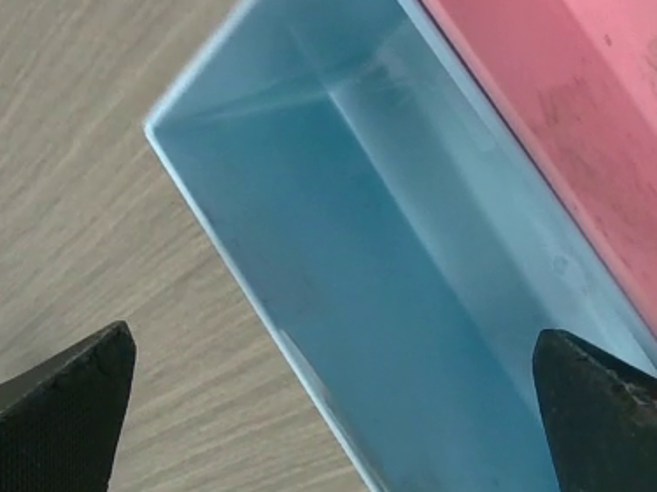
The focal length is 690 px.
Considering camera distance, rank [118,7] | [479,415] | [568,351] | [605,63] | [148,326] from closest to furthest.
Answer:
1. [568,351]
2. [605,63]
3. [479,415]
4. [118,7]
5. [148,326]

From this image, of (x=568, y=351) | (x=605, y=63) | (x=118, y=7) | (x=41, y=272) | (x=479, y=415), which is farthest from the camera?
(x=41, y=272)

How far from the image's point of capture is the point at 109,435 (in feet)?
0.436

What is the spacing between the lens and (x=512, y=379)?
200 mm

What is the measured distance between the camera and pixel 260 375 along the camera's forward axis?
0.269m

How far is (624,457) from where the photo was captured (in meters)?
0.100

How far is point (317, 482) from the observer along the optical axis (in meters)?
0.268

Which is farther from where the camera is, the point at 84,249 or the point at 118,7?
the point at 84,249

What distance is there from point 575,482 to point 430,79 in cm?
11.5

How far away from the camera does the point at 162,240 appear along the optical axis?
0.281 meters

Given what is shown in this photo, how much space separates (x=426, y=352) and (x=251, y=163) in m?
0.069

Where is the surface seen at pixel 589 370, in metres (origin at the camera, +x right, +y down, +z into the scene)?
(0.045, 0.021, 0.115)

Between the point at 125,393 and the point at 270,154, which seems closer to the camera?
the point at 125,393

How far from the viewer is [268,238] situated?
0.175 m

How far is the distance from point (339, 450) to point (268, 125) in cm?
12.9

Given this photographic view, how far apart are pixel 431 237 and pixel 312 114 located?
1.98 inches

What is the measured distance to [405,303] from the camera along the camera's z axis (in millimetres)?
188

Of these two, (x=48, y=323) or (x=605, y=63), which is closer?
(x=605, y=63)

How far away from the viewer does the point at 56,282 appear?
33.2cm

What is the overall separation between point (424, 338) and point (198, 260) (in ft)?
0.380

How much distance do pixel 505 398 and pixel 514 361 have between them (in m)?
0.012

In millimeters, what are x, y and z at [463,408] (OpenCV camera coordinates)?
(36, 44, 183)

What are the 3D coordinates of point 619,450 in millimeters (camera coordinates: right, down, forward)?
(44, 31, 103)
